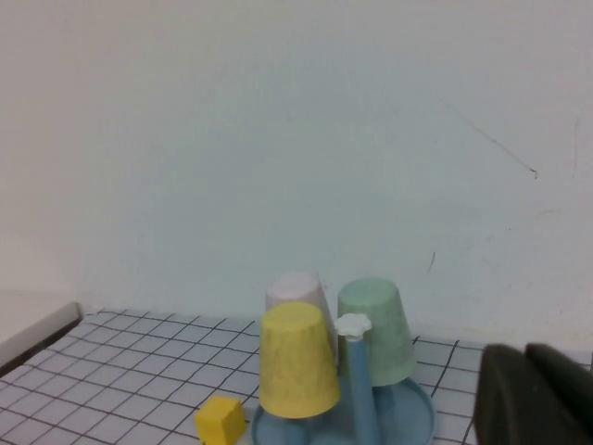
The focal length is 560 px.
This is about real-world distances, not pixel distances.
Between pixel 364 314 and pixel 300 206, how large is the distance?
0.177 metres

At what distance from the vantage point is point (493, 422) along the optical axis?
102 millimetres

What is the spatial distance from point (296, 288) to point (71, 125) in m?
0.353

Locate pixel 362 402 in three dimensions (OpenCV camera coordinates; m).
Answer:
(0.054, 0.128, 0.414)

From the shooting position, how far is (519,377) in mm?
97

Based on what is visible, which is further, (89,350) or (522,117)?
(89,350)

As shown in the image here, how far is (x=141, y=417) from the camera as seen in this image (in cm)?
51.0

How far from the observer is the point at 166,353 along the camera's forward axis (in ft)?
1.969

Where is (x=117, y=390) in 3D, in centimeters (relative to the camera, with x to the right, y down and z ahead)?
(-16.8, 15.9, 55.3)

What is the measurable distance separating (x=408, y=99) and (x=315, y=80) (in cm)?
8.6

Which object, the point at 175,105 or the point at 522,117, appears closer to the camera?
the point at 522,117

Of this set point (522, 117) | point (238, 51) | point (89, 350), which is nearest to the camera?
point (522, 117)

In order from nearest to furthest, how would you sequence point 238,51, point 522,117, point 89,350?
point 522,117, point 238,51, point 89,350

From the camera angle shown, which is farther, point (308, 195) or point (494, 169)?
point (308, 195)

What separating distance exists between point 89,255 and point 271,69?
346 mm

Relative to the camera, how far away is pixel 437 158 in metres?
0.494

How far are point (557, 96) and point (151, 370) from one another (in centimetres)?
44.9

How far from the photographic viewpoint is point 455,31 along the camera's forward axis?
45.2 centimetres

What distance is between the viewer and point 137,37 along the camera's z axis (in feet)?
1.858

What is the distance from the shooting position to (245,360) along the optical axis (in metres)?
0.566

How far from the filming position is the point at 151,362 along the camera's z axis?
58.9cm

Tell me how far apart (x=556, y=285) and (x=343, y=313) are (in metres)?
0.200

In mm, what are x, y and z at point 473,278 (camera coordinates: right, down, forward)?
(171, 46, 521)
